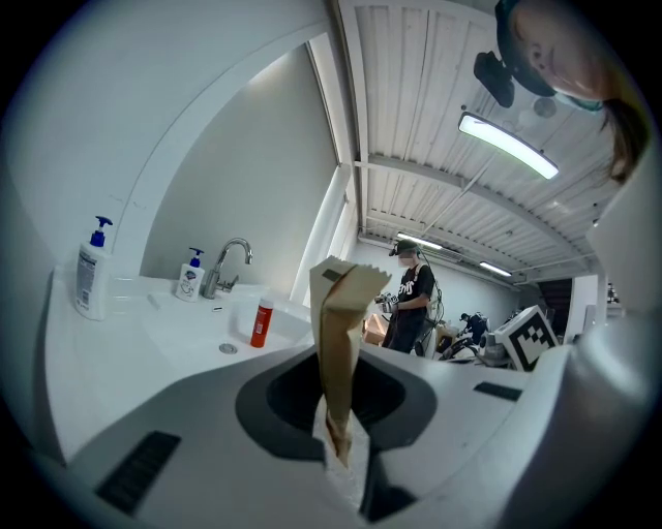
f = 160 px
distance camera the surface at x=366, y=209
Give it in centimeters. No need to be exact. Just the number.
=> 326
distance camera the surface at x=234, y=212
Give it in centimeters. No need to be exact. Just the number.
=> 72
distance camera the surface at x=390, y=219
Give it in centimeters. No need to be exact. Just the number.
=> 348
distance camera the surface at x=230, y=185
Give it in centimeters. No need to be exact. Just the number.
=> 64
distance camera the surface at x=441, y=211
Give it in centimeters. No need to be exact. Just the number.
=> 262
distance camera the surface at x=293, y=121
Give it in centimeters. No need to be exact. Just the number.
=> 84
